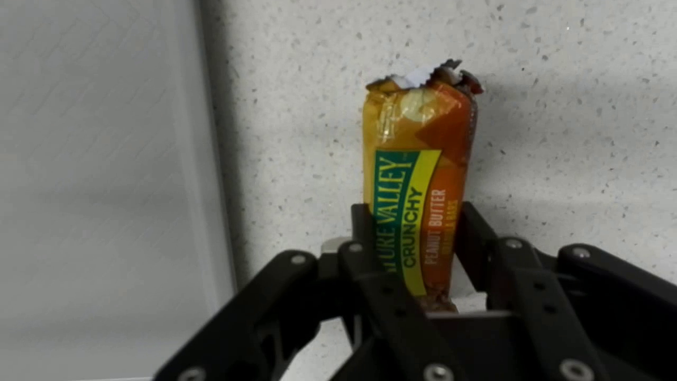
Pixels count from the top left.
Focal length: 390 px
how far is the yellow-orange candy bar @ (415, 180) from the low-rimmed tray @ (95, 191) in real life

15.1cm.

Camera-to-point at (63, 239) range?

19.4cm.

is the low-rimmed tray @ (95, 191) more distant from the lens than the yellow-orange candy bar @ (415, 180)
(Y/N)

Y.

how about the point at (658, 128), is it farther than 40cm from the camera
(Y/N)

N.

Quick one: depth of the point at (149, 36)?

15.7cm.

